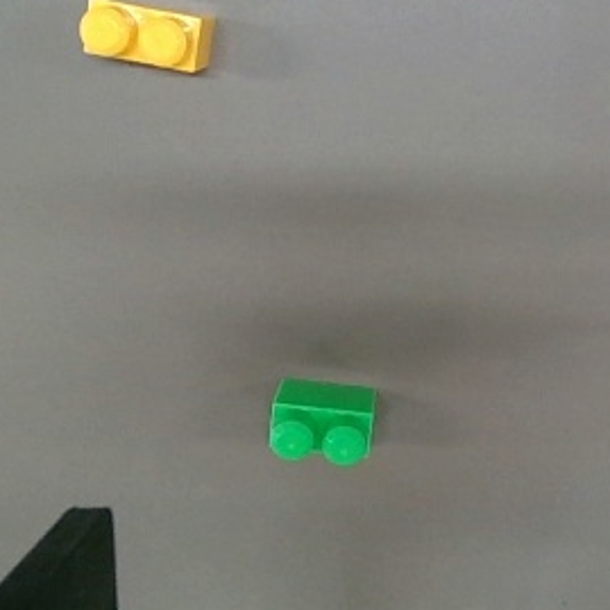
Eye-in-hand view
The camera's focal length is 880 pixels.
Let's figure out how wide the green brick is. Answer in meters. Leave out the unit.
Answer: 0.046
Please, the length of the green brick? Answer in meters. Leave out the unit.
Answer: 0.065
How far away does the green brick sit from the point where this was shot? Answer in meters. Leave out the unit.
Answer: 0.551
